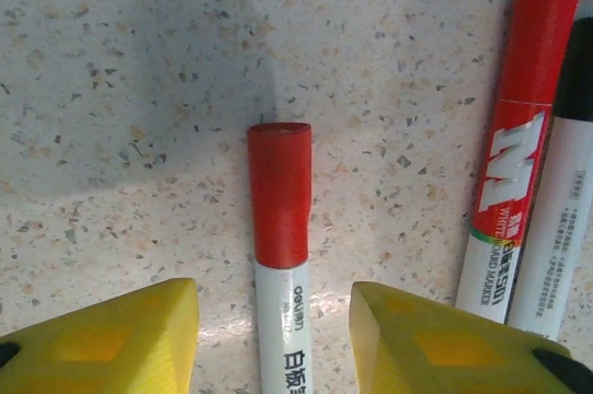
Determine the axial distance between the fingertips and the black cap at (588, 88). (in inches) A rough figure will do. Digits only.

2

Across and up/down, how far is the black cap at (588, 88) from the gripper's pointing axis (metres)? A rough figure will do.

0.10 to the right, then 0.03 up

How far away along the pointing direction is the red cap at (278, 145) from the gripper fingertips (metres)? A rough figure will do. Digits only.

0.03

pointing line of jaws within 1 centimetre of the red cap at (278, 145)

No.

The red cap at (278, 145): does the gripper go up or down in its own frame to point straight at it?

up

